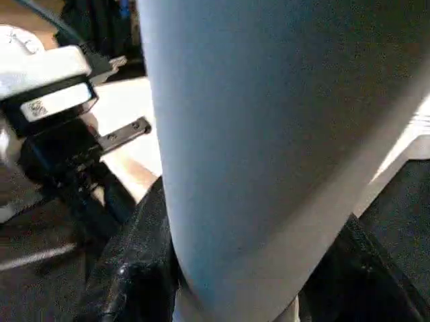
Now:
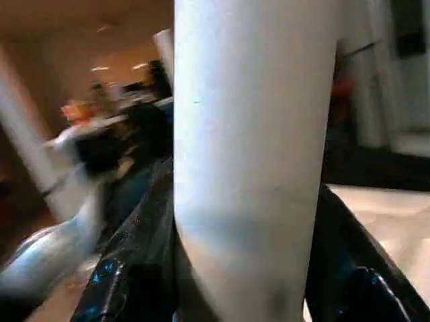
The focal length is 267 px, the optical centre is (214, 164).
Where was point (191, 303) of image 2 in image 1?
moved
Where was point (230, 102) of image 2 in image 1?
moved
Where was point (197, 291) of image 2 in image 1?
moved
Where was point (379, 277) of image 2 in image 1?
on the gripper
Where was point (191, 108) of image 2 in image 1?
moved
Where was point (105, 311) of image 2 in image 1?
on the gripper
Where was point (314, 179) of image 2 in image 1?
on the gripper
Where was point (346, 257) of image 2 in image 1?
on the gripper
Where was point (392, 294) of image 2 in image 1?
on the gripper
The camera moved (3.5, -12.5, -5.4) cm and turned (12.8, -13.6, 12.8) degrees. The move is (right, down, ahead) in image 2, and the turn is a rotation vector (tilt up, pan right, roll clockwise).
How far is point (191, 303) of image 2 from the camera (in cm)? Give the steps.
Same point in image 1: it moved, so can't triangulate
Estimated depth ~ 7.7 cm
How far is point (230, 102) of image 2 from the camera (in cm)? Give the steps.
Same point in image 1: it moved, so can't triangulate
Estimated depth ~ 6.2 cm
